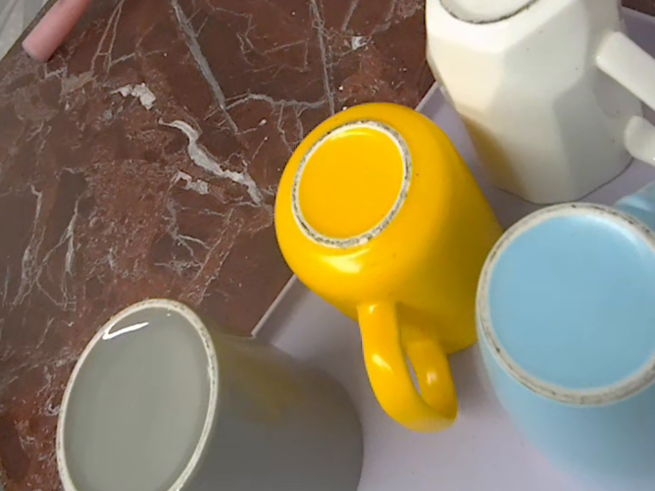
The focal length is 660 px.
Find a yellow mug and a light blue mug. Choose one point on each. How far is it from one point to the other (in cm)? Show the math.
Yellow mug: at (388, 228), depth: about 24.1 cm
Light blue mug: at (604, 342), depth: about 18.5 cm
Gap in the image plane: about 5.9 cm
Depth gap = 24.1 - 18.5 = 5.6 cm
Distance = sqrt(gap in the image plane^2 + depth gap^2) = sqrt(5.9^2 + 5.6^2) = 8.1 cm
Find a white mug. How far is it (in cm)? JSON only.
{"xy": [545, 76], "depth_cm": 24.8}
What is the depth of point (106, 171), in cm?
50.0
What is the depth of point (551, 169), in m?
0.29
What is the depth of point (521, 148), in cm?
28.2
